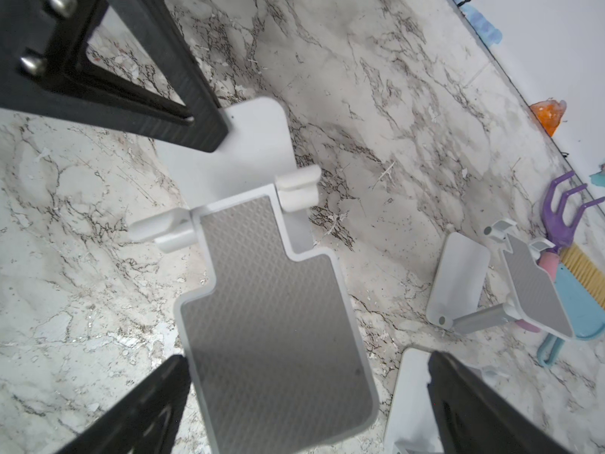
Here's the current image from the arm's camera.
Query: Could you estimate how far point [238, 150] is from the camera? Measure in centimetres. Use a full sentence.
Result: Looking through the camera, point [238, 150] is about 11.5 centimetres away.
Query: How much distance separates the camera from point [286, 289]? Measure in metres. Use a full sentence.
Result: Seen from the camera, point [286, 289] lies at a depth of 0.096 metres.
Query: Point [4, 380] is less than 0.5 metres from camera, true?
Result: Yep.
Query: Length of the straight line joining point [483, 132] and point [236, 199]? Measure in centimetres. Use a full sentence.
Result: The 3D distance between point [483, 132] and point [236, 199] comes to 39.0 centimetres.
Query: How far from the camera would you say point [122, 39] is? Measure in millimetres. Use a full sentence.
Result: Point [122, 39] is at a depth of 259 millimetres.
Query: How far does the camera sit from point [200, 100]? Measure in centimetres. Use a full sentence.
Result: Looking through the camera, point [200, 100] is about 9.6 centimetres away.
